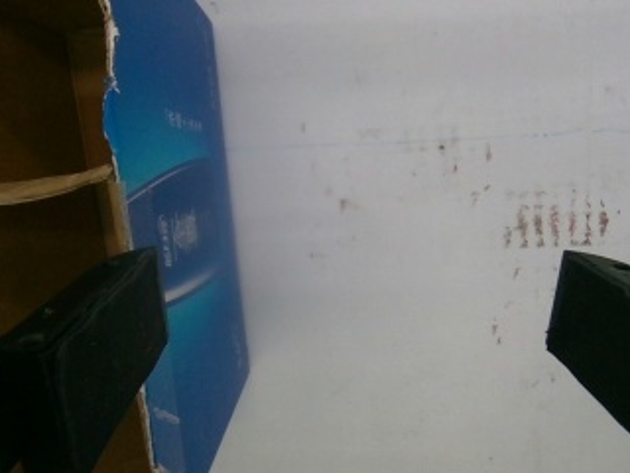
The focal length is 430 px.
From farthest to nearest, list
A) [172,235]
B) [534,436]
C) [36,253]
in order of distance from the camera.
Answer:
[534,436], [36,253], [172,235]

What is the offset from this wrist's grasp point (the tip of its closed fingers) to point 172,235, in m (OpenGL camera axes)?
(-0.069, 0.008, -0.065)

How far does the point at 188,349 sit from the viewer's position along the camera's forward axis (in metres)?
0.190

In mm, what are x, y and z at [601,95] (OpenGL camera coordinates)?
(188, 93, -279)

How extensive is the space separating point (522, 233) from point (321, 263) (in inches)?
5.59

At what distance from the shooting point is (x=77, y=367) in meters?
0.061

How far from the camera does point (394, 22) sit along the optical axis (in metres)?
0.274

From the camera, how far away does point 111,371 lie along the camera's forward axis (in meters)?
0.071

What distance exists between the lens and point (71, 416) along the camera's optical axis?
0.060 metres

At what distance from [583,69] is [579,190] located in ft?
0.257

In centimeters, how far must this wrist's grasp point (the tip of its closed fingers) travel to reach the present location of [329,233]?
18.9

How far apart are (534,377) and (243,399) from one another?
22.1cm

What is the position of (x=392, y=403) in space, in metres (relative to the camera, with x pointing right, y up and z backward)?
(0.059, -0.127, -0.326)

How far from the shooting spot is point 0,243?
0.206 m

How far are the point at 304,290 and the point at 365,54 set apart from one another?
0.546 feet

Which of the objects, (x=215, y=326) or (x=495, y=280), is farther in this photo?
(x=495, y=280)

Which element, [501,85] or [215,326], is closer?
[215,326]

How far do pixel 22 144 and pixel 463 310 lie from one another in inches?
11.71

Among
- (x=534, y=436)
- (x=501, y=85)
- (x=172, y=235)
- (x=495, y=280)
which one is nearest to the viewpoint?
(x=172, y=235)

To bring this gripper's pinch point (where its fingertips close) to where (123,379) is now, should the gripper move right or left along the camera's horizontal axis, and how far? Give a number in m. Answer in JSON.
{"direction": "left", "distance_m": 0.043}

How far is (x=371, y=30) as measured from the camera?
276 mm

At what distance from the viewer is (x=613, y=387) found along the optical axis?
0.075 meters

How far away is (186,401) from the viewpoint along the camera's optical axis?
0.185 m

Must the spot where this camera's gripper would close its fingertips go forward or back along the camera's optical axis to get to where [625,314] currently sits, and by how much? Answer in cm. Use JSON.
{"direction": "back", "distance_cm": 4.3}

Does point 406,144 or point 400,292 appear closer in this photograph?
point 406,144

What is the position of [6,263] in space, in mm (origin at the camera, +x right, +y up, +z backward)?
(-152, -13, -209)

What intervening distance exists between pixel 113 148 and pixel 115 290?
75 millimetres
